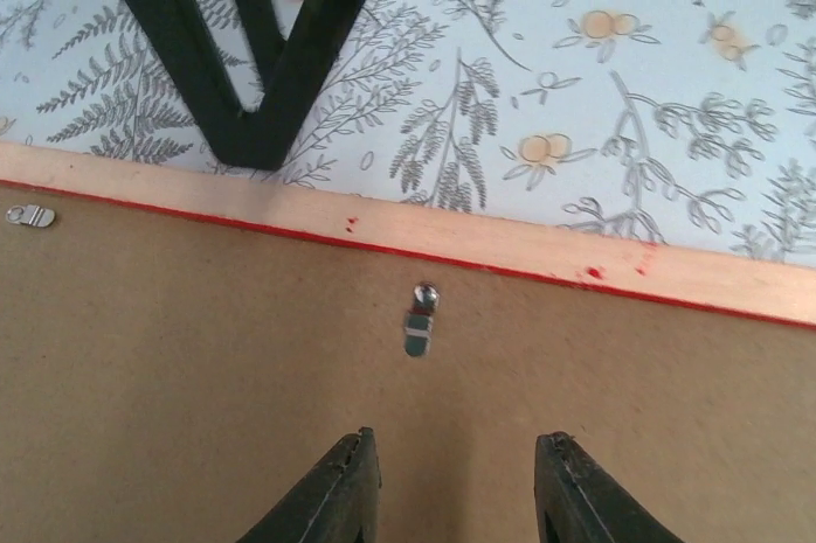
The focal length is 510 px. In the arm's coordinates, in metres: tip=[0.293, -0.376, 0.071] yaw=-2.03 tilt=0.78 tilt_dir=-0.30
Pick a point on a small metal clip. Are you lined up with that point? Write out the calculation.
Small metal clip: pixel (32, 215)
Going straight down, the gripper lands at: (482, 458)
Gap right in the image ≈ -0.168 m
Gap up in the image ≈ 0.088 m
Image right, in the arm's axes = (cos(yaw), sin(yaw)) = (cos(-2.03), sin(-2.03)) = (-0.443, -0.896)
Image up, in the arm's axes = (-sin(yaw), cos(yaw)) = (0.896, -0.443)
Move = gap right × image right + gap up × image up = -0.168 × (-0.443, -0.896) + 0.088 × (0.896, -0.443) = (0.153, 0.112) m
Target = tip + move = (0.293, -0.376) + (0.153, 0.112) = (0.446, -0.264) m
Length of the move = √(0.153² + 0.112²) = 0.190 m
Lined up (within 0.02 m)? 0.190 ≥ 0.02, so no
